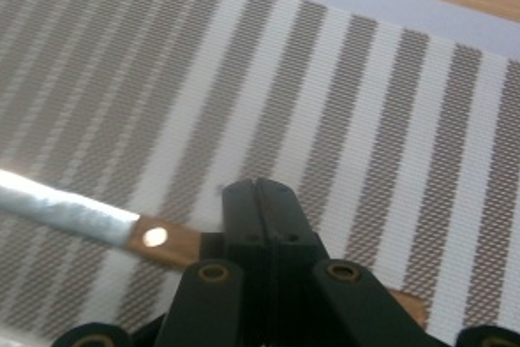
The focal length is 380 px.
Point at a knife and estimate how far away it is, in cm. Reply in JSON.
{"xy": [148, 236], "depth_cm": 13.2}
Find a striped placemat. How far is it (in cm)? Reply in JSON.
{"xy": [147, 90], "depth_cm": 15.4}
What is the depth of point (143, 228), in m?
0.135
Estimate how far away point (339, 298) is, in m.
0.066
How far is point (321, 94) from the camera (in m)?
0.155
